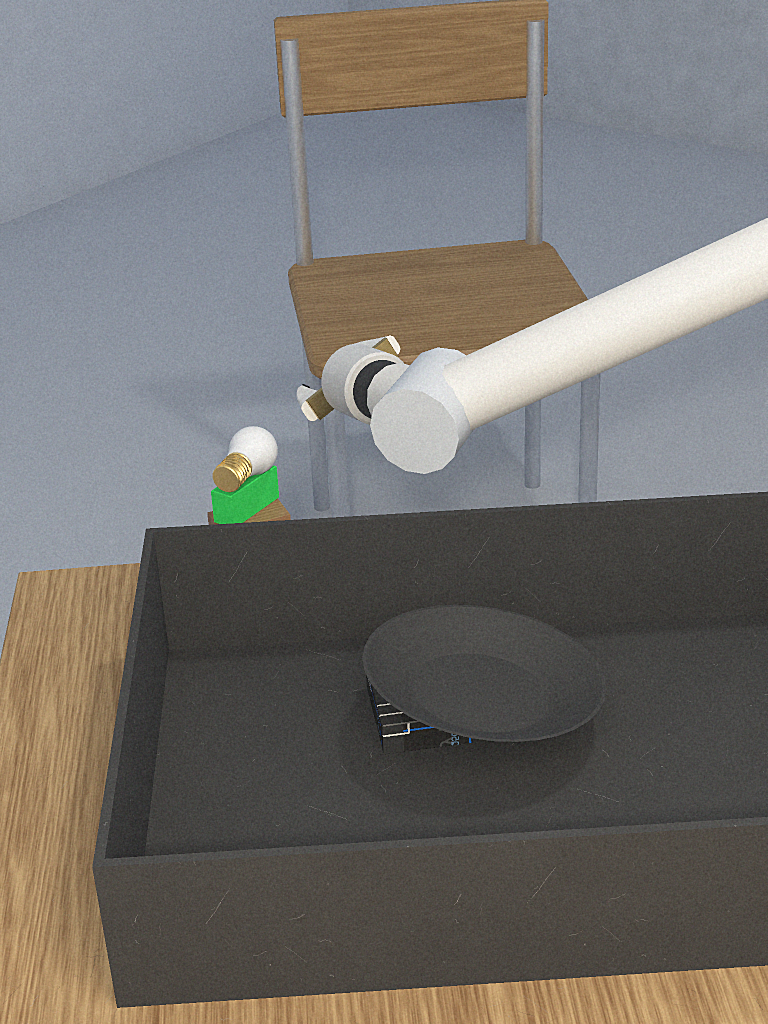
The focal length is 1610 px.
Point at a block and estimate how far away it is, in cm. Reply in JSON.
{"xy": [245, 498], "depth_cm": 137.5}
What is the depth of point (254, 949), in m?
1.010
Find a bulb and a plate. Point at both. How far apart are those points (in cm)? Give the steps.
Bulb: at (246, 458), depth ≈ 135.2 cm
Plate: at (484, 673), depth ≈ 127.0 cm
Difference across the image ≈ 26.1 cm
Depth difference = 135.2 - 127.0 = 8.2 cm
Distance = √(difference across the image² + depth difference²) = √(26.1² + 8.2²) = 27.4 cm
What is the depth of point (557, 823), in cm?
116.0
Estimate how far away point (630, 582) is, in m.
1.356
